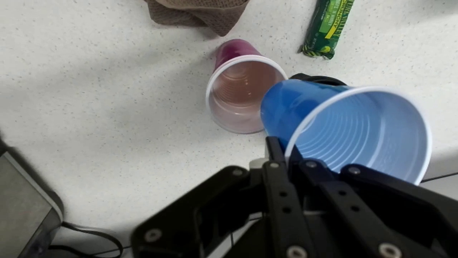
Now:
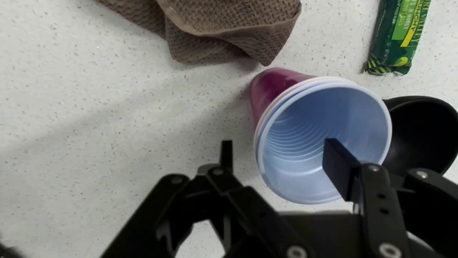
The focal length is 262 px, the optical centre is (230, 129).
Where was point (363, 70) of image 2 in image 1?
[299, 51]
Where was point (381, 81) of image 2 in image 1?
[313, 62]
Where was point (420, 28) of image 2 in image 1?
[341, 26]
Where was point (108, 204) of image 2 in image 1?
[92, 125]
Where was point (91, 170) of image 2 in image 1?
[81, 96]
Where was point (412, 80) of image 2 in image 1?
[336, 65]
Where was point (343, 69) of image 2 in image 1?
[284, 48]
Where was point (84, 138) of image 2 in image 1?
[77, 70]
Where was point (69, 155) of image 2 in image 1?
[64, 81]
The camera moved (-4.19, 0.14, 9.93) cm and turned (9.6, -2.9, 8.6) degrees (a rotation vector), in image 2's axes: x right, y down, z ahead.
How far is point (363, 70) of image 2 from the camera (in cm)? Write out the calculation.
In image 1: (299, 51)
Lens distortion: small
With the camera's turn undone = (299, 51) rotated by (-9.6, 2.9, -8.6) degrees = (301, 86)
Shift in x = 301 − 363 = -62 px
Pixels from centre = 301 − 230 = 71 px
Depth = (focal length × move right − pixels from centre × move ahead) ÷ shift = (262 × (-4.19) − 71 × 9.93) ÷ (-62) = (-1097.78 − 705.03) ÷ (-62) = -1802.81 ÷ (-62) = 29.1 cm
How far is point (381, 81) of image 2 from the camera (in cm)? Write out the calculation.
In image 1: (313, 62)
Lens distortion: small
With the camera's turn undone = (313, 62) rotated by (-9.6, 2.9, -8.6) degrees = (317, 94)
Shift in x = 317 − 381 = -64 px
Pixels from centre = 317 − 230 = 87 px
Depth = (focal length × move right − pixels from centre × move ahead) ÷ shift = (262 × (-4.19) − 87 × 9.93) ÷ (-64) = (-1097.78 − 863.91) ÷ (-64) = -1961.69 ÷ (-64) = 30.7 cm
